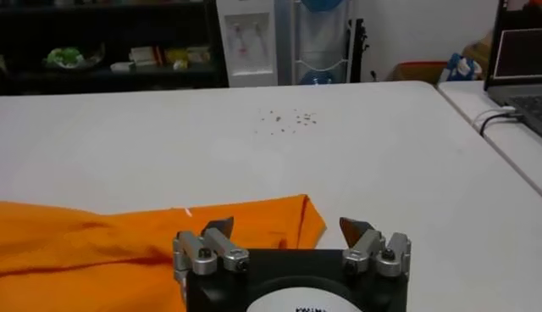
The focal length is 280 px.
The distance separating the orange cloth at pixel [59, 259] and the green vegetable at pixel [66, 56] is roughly 191.4 cm.
